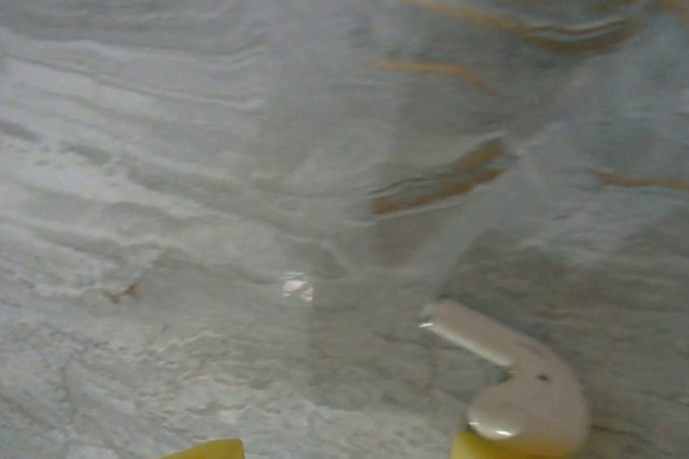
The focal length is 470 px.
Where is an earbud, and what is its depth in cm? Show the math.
Pixel: (535, 412)
Edge pixels: (477, 433), (525, 334)
Span in pixels = √((525 - 477)² + (433 - 334)²) = 110 px
Actual span ≈ 2.0 cm
Distance = focal length · actual span / span in pixels = 470 · 2.0 / 110 = 8.5 cm
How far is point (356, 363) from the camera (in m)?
0.10
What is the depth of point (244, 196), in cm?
9.0
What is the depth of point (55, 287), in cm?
12.3
